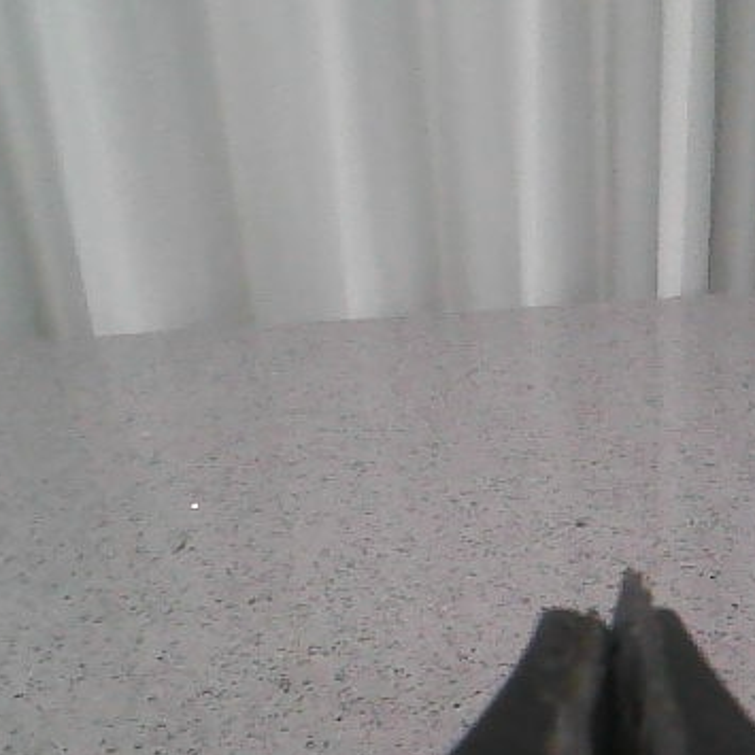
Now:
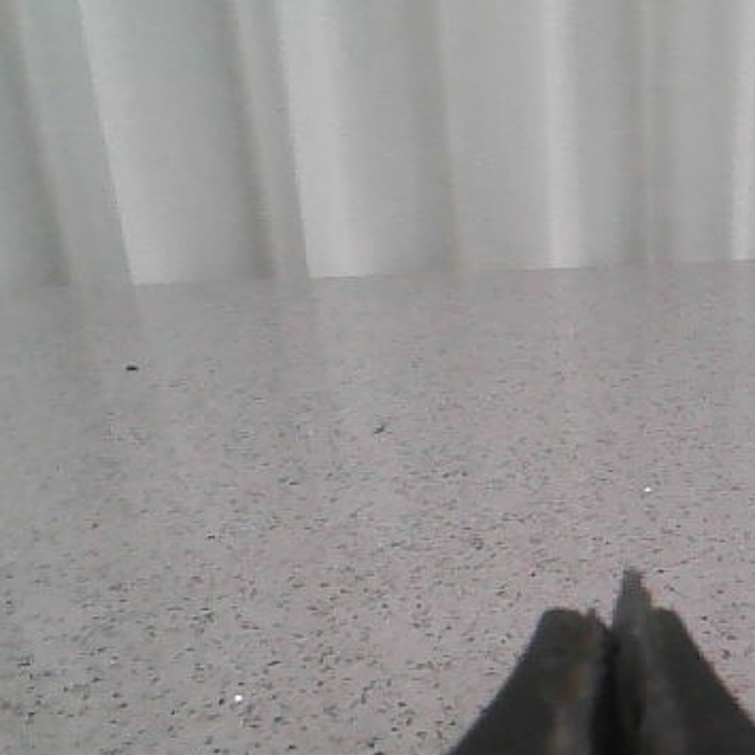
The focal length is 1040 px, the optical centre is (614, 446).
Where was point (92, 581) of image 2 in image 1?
out of view
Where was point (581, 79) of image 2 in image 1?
[366, 131]
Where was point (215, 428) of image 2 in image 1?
[6, 544]
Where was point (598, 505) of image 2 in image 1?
[397, 623]
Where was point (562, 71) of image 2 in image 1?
[346, 124]
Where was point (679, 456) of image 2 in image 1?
[472, 558]
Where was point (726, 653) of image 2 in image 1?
out of view
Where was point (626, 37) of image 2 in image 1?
[408, 89]
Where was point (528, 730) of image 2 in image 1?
on the gripper
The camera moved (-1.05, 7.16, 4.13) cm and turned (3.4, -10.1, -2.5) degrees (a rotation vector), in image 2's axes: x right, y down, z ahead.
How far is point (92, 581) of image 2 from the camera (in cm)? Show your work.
In image 1: out of view, so can't triangulate
Depth ≈ 34.2 cm
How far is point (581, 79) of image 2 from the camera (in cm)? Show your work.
In image 1: (366, 131)
Lens distortion: small
Corrected for the turn = (366, 131) rotated by (-3.4, 10.1, 2.5) degrees = (568, 198)
Parallax in y = 198 - 79 = 119 px
Pixels from centre = 198 - 446 = -248 px
Depth = (focal length · move down - pixels from centre · move ahead) / parallax = (1040 · 7.16 - (-248) · 4.13) / 119 = (7446.4 - (-1024.24)) / 119 = 8470.64 / 119 = 71.2 cm
